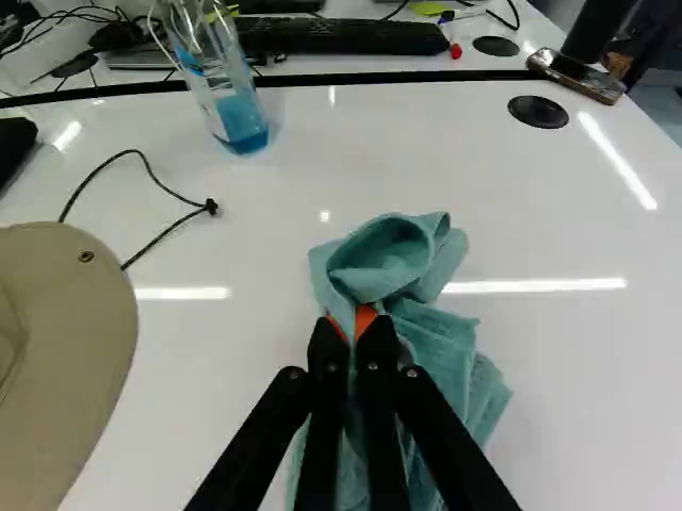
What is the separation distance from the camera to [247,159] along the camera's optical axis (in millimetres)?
332

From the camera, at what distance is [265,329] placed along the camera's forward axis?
0.723ft

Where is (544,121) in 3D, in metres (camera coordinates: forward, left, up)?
(0.374, -0.287, 0.213)

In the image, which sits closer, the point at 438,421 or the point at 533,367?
the point at 438,421

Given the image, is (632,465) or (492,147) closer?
(632,465)

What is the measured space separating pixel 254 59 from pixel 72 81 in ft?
1.081

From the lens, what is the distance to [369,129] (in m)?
0.365

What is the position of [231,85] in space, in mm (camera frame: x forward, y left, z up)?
(276, 131, 196)

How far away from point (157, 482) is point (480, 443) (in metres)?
0.221

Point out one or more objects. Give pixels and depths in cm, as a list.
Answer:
- white table [214, 395]: 19.4 cm
- hat [75, 341]: 20.1 cm

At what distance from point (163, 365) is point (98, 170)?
0.293 m

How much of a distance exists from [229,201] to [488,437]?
1.080 ft

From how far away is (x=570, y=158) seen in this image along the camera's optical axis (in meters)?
0.335

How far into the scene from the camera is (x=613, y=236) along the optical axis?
0.890 ft

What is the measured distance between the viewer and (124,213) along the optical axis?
285mm

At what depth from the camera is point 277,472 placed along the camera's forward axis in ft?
0.559

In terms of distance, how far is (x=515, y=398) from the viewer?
0.636 feet
